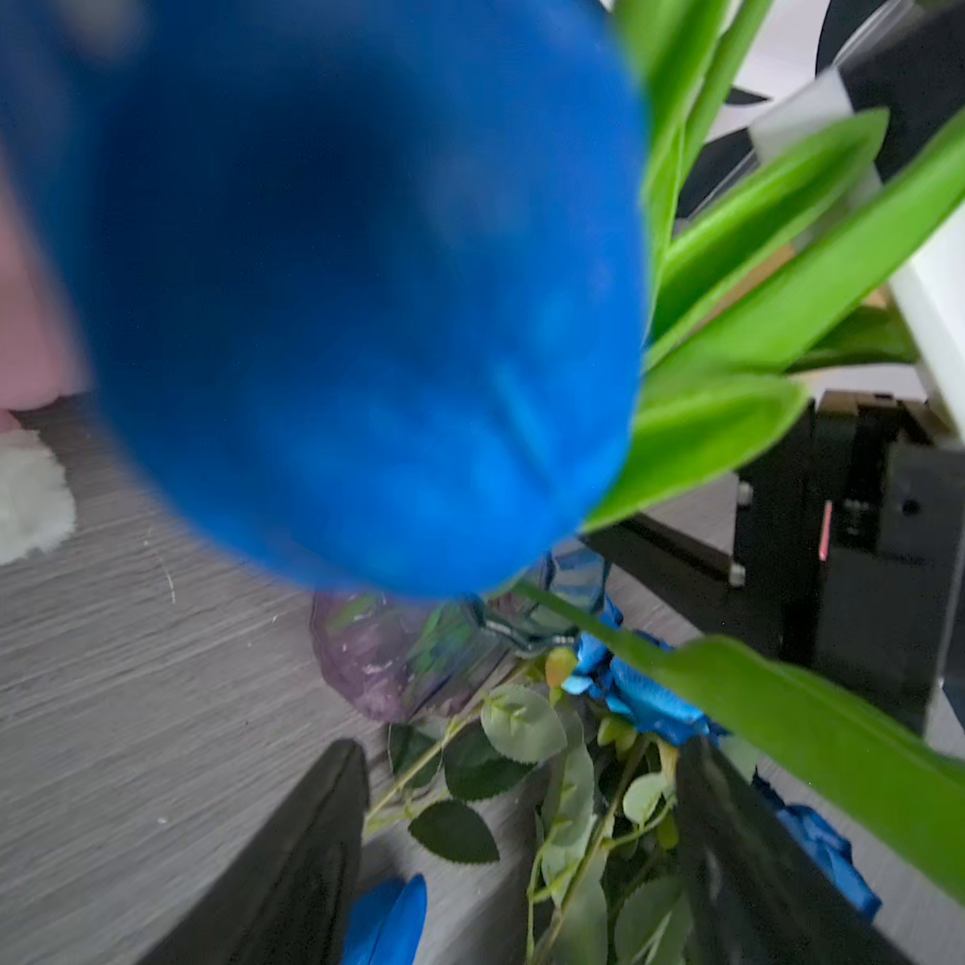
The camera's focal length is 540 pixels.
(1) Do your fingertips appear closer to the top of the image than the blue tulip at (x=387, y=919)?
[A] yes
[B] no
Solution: A
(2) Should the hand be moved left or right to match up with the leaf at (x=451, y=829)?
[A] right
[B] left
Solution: B
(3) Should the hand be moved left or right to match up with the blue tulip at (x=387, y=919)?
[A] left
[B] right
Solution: A
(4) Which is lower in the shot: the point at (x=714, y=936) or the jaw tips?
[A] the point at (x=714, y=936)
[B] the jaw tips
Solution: A
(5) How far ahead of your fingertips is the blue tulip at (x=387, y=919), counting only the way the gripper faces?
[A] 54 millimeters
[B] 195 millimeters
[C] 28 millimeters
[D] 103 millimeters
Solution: A
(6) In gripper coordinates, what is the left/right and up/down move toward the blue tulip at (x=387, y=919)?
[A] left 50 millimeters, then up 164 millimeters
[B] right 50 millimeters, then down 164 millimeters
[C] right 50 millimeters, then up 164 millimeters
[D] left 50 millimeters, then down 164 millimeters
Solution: D
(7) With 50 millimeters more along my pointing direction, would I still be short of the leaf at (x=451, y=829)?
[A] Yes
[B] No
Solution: A
